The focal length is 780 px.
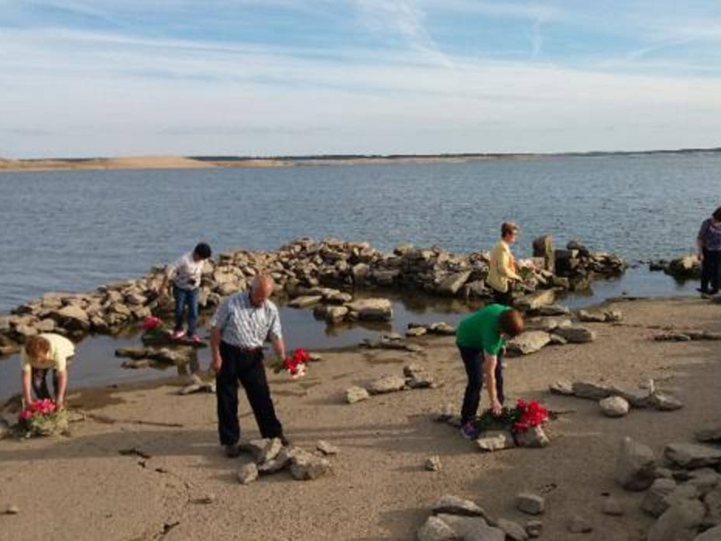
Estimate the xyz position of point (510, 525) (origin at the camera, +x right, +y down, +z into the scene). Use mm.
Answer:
(1321, 2243, 6870)

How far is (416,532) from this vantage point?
7.09 meters

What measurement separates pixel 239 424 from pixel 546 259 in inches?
644

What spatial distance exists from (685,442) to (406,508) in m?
3.29

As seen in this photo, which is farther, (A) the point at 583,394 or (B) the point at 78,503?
(A) the point at 583,394

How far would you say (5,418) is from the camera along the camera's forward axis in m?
10.4

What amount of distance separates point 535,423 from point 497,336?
1339 millimetres

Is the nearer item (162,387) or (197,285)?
(162,387)

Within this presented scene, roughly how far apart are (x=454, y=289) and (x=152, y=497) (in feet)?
47.1

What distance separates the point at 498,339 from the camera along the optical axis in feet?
27.8

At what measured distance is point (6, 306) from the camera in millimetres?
23583

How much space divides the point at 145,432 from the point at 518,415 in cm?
479

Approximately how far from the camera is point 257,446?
29.9 ft

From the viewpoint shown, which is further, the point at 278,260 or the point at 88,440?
the point at 278,260

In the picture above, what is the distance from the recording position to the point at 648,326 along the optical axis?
1498cm

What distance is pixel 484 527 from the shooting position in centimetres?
679

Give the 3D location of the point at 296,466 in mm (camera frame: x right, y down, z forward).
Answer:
(-687, 2094, 8413)

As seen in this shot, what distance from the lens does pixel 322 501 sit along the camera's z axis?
7856 millimetres

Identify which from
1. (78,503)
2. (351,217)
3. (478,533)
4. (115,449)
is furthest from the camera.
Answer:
(351,217)

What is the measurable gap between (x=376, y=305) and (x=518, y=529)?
1172 centimetres

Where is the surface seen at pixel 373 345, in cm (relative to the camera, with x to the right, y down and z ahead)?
(25, 143, 1498)

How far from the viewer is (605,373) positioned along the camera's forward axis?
11844mm

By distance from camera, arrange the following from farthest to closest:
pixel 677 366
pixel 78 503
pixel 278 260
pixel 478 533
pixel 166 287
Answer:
pixel 278 260 > pixel 166 287 > pixel 677 366 > pixel 78 503 > pixel 478 533
